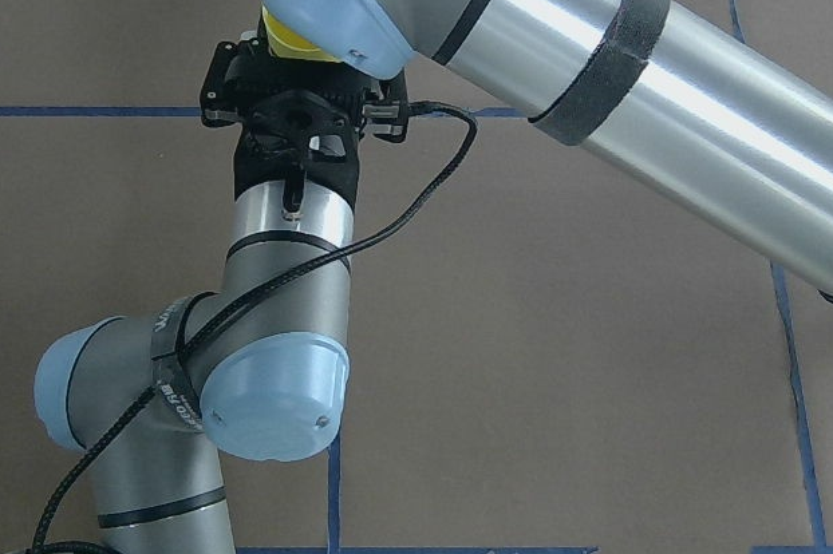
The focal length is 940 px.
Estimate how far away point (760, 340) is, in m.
0.82
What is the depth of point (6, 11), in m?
0.93
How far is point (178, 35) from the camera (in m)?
0.93
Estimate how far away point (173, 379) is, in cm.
51.6
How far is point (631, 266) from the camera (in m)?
0.85
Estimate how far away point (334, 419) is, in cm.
49.8
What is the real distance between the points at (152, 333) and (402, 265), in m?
0.35
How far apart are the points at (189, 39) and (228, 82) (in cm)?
31.6
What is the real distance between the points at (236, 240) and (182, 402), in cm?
9.8
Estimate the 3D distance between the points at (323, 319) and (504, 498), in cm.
34.5
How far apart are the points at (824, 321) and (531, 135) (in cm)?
30.7
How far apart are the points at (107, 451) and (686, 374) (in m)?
0.51
